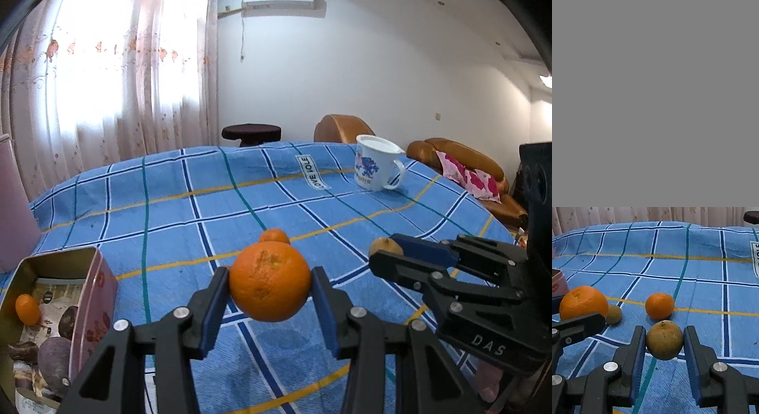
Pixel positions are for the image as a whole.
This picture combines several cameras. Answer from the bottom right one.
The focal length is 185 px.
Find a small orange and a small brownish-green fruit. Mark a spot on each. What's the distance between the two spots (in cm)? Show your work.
Small orange: pixel (660, 305), depth ≈ 22.8 cm
Small brownish-green fruit: pixel (614, 314), depth ≈ 23.2 cm
Offset across the image ≈ 6.1 cm
Depth offset = 23.2 - 22.8 = 0.4 cm
Distance = √(offset across the image² + depth offset²) = √(6.1² + 0.4²) = 6.1 cm
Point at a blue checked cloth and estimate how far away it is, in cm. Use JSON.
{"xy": [721, 287], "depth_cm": 28.7}
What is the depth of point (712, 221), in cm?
195.6
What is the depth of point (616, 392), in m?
0.065
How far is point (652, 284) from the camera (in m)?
0.315
